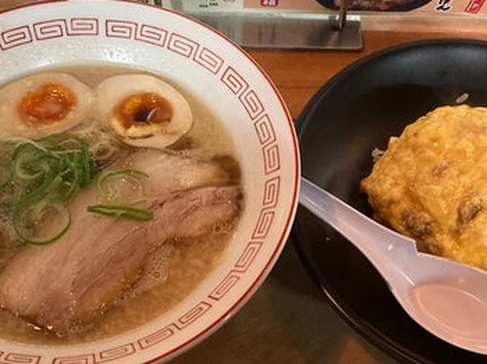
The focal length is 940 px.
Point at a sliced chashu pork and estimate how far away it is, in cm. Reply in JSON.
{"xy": [113, 242], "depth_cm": 41.2}
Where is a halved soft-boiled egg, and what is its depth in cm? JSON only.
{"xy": [38, 106], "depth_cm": 46.4}
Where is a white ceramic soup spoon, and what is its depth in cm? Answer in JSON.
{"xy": [436, 284], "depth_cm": 42.8}
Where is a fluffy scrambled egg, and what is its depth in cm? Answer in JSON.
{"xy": [480, 192], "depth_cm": 44.5}
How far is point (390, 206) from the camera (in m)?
0.460
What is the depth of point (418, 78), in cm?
51.1
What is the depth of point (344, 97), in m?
0.489
